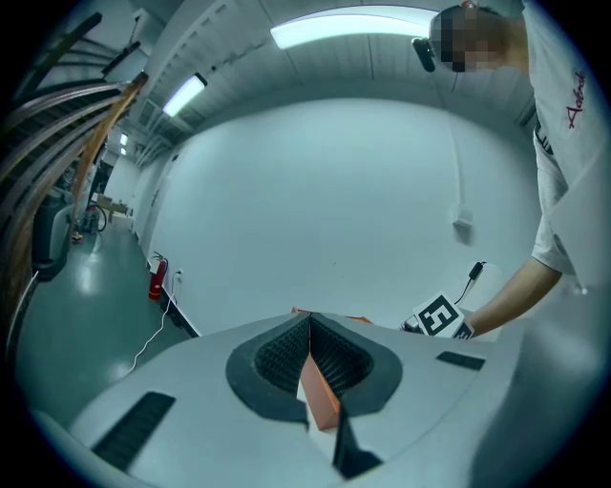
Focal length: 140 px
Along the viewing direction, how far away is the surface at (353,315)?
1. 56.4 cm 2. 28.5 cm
1
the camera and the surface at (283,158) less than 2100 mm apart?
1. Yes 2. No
1
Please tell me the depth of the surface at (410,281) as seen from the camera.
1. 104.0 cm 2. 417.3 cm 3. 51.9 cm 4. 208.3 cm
3
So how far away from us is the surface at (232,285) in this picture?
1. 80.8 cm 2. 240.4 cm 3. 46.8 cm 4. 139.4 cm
1
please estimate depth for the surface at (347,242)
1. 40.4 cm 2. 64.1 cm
2
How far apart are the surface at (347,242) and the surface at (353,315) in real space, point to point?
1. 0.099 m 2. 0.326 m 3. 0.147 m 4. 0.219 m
2
